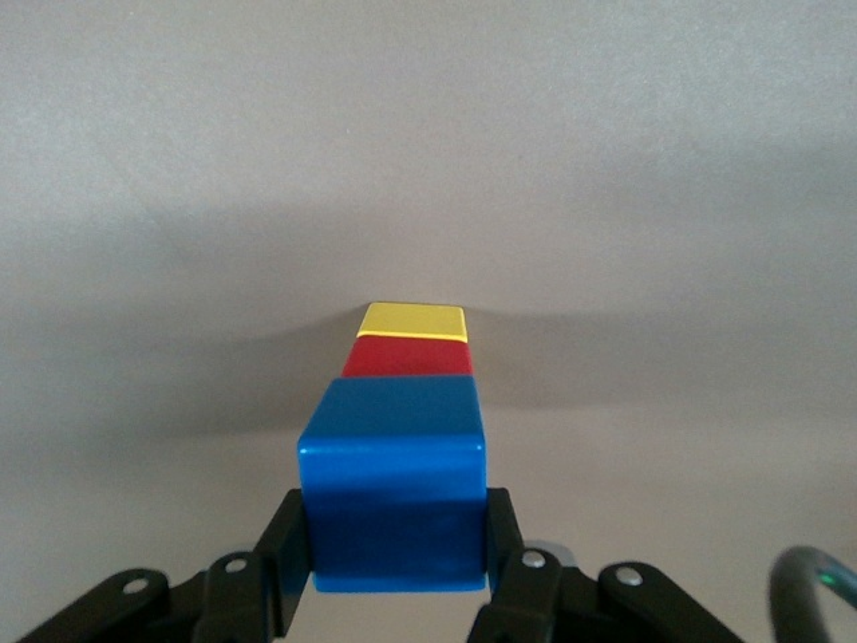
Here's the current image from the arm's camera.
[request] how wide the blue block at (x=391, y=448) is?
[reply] 4.9 centimeters
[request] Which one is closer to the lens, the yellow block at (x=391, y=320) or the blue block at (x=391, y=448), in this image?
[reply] The blue block
